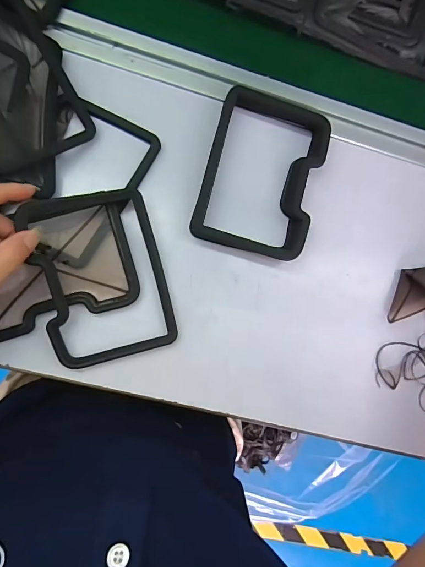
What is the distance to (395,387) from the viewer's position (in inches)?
13.89

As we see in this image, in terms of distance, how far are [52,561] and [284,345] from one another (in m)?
0.24

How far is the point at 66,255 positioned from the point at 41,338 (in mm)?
80

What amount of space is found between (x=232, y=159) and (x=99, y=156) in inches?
5.02

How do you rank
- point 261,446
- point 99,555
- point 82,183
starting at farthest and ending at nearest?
point 261,446 → point 82,183 → point 99,555

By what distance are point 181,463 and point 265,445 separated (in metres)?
0.67

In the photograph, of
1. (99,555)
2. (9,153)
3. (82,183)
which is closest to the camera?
(99,555)

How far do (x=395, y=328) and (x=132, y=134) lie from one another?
327mm

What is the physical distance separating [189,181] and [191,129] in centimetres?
5.3

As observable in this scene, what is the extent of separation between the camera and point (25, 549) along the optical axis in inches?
6.70

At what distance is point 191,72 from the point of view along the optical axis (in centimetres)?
34.9

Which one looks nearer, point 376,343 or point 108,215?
point 108,215

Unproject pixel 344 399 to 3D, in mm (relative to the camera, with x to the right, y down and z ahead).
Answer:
(134, 117, 348)

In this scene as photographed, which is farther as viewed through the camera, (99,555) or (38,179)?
(38,179)

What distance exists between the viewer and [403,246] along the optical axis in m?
0.37

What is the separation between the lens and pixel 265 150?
34.9 cm

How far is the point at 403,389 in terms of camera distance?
35.6cm

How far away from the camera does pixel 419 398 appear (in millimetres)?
358

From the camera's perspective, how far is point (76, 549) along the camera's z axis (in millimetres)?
178

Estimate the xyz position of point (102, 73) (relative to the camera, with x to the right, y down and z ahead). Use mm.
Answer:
(-105, -200, 327)

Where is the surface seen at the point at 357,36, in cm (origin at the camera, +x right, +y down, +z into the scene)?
(15.4, -26.1, 36.4)

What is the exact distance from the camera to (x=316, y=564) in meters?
1.07

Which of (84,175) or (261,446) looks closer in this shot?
(84,175)
